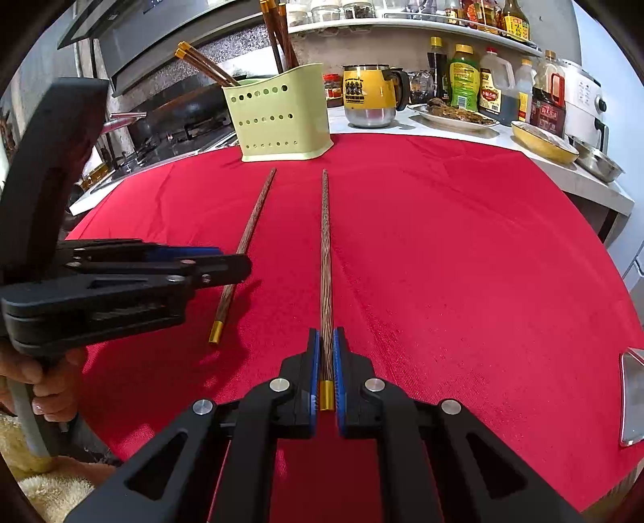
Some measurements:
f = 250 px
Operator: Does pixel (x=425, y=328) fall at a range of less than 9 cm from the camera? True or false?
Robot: False
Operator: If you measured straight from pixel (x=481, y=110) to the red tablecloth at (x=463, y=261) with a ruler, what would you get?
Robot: 72.8 cm
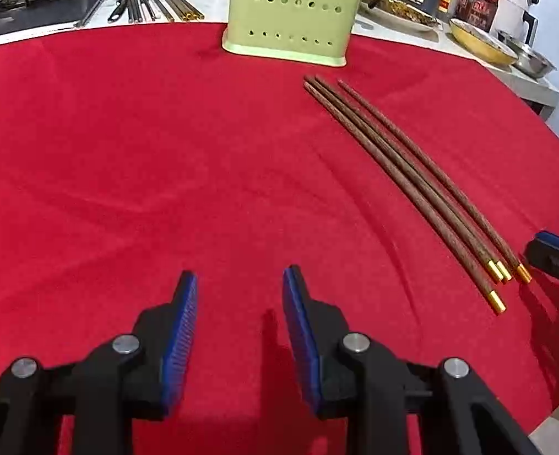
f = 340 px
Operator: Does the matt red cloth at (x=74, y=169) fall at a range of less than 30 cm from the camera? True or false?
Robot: True
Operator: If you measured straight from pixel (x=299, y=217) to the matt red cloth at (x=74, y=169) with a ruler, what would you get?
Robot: 14.3 cm
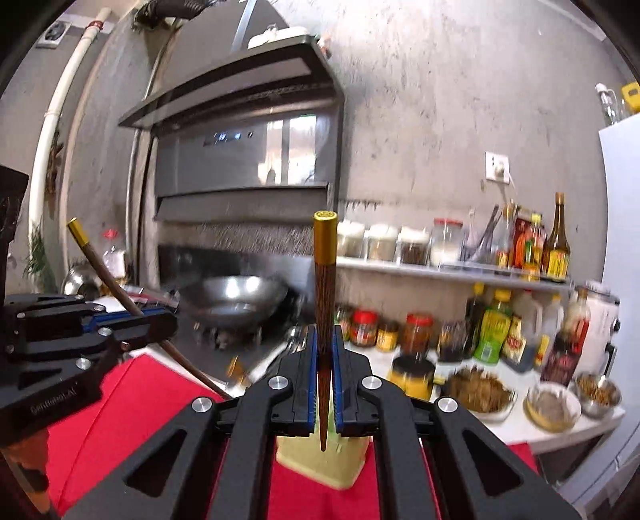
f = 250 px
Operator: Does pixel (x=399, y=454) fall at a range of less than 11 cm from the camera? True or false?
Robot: True
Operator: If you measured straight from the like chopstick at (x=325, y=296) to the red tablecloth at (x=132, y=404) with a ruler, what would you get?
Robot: 57.1 cm
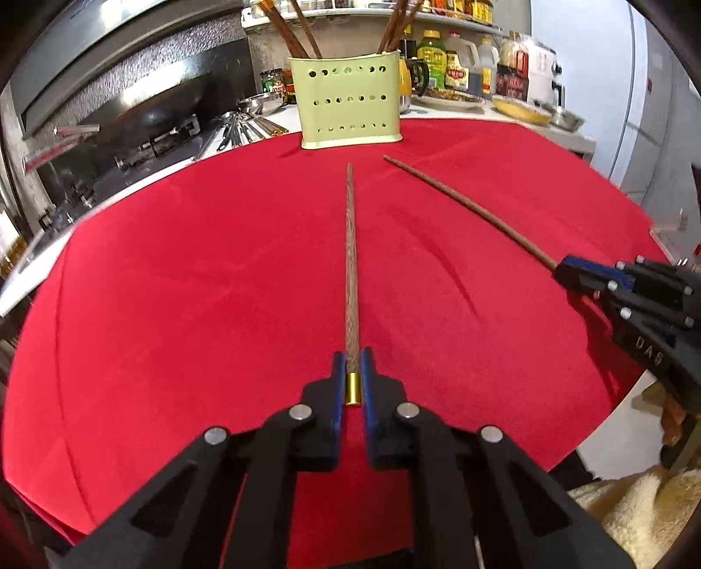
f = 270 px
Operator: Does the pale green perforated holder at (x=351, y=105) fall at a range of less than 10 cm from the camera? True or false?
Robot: False
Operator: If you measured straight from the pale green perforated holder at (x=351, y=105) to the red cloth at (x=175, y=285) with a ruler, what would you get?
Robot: 28.9 cm
